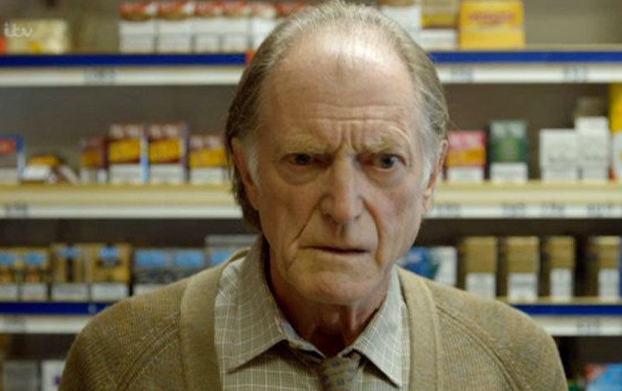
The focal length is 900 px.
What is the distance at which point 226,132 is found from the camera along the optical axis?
1.33 meters

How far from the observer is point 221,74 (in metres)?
3.00

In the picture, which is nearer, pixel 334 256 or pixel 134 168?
pixel 334 256

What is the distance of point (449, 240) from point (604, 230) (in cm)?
61

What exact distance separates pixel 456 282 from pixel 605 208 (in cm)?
56

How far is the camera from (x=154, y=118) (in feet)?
11.8

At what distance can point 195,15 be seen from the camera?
307cm

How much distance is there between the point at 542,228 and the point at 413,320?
236 centimetres

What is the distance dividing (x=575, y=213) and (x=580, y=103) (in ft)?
1.70

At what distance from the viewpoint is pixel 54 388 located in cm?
318

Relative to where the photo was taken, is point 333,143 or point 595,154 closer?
point 333,143

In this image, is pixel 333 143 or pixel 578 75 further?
pixel 578 75

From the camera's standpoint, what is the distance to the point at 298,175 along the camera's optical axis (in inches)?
44.9

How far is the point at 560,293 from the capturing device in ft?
10.00

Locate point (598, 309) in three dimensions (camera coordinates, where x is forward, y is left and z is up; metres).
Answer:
(3.00, -0.96, -0.38)

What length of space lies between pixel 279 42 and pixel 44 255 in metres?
2.13

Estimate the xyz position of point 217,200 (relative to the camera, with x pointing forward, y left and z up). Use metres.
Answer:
(3.03, 0.32, -0.02)

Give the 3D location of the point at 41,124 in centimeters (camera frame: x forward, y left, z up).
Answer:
(362, 108, 29)

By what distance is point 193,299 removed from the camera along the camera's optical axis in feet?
4.23

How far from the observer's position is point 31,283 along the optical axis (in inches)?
122

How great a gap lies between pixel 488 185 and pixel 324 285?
1944 mm
